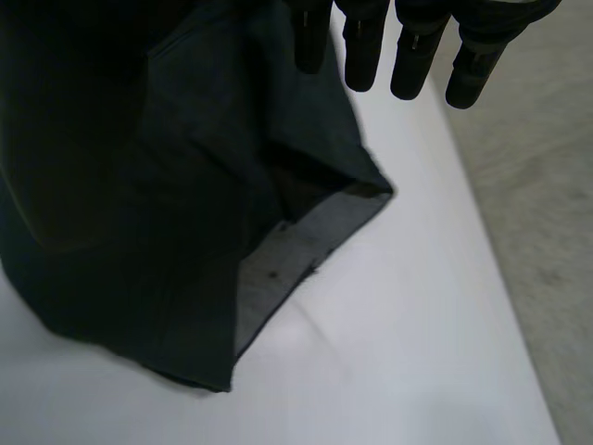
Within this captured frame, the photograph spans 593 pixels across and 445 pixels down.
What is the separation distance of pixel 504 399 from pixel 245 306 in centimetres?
41.6

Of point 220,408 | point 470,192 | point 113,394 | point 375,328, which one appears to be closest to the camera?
point 113,394

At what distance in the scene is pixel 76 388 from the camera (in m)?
0.161

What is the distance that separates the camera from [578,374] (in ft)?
1.800

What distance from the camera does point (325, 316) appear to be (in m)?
0.285

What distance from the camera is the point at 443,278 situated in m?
0.457

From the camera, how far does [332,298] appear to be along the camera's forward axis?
0.975 feet

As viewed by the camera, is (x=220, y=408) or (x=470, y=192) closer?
(x=220, y=408)

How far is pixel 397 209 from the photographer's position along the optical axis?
1.419 ft

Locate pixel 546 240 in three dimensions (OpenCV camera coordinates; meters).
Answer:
(0.418, 0.035, 0.598)

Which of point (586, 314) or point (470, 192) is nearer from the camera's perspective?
point (586, 314)

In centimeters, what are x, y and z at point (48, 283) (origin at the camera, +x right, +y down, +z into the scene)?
(-11.2, 2.9, 16.5)

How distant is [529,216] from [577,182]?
0.085 meters

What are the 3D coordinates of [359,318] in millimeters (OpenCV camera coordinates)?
(56, 85, 312)

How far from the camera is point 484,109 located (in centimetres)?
69.6

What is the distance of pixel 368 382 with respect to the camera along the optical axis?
291mm

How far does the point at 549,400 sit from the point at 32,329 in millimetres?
703

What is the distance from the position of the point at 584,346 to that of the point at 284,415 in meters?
0.553

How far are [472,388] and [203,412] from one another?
33.9 cm

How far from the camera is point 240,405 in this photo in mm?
210

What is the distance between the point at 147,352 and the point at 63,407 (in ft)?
0.128

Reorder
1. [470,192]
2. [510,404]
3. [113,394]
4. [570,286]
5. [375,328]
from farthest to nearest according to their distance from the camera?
[470,192] > [570,286] > [510,404] > [375,328] > [113,394]

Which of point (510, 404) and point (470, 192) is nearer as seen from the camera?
point (510, 404)
